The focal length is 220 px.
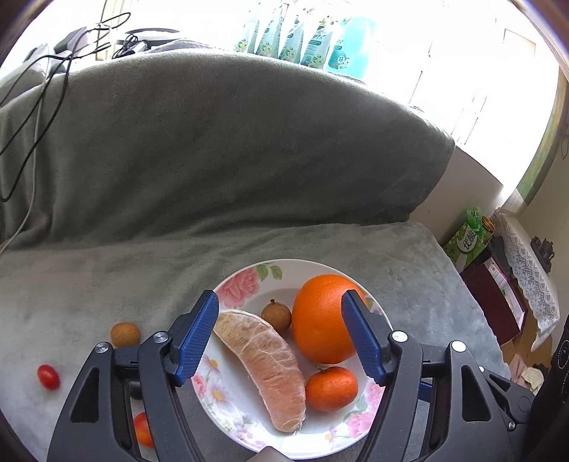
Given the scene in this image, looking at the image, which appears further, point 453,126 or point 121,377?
point 453,126

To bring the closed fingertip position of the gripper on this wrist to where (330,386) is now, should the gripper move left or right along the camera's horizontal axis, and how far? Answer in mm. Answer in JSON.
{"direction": "right", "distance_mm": 37}

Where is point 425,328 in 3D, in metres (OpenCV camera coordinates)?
(0.186, 0.119, 0.216)

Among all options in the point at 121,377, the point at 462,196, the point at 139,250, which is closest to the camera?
the point at 121,377

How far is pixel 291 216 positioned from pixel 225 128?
5.85 inches

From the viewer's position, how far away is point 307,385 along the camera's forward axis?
0.139 metres

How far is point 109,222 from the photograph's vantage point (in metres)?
0.210

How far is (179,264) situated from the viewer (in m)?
0.209

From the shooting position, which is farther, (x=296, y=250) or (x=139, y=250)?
(x=296, y=250)

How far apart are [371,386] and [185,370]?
0.534 feet

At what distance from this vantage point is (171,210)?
23.5cm

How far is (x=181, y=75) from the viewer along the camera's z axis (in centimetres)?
13.7

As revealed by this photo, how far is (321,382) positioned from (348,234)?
0.215 m

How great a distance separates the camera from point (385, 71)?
0.848 metres

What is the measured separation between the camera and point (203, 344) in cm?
8.6

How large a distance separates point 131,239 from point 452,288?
19.22 inches

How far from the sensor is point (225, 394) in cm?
12.3

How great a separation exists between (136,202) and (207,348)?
0.178m

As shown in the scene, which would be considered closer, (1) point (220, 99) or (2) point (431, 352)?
(2) point (431, 352)

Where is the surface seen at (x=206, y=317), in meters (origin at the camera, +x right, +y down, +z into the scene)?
(-0.035, 0.039, 0.095)

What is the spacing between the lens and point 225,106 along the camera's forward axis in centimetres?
17.3

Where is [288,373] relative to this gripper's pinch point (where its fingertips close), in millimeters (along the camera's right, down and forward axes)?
(7, 66, 7)

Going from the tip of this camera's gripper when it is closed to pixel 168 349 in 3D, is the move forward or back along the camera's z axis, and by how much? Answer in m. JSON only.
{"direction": "back", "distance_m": 0.062}

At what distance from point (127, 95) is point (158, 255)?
166mm

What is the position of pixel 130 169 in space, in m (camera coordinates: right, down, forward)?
(-0.155, -0.069, 0.181)

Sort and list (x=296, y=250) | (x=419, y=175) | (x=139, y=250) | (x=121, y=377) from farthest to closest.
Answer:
(x=419, y=175) → (x=296, y=250) → (x=139, y=250) → (x=121, y=377)

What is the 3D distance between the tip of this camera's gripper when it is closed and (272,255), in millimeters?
116
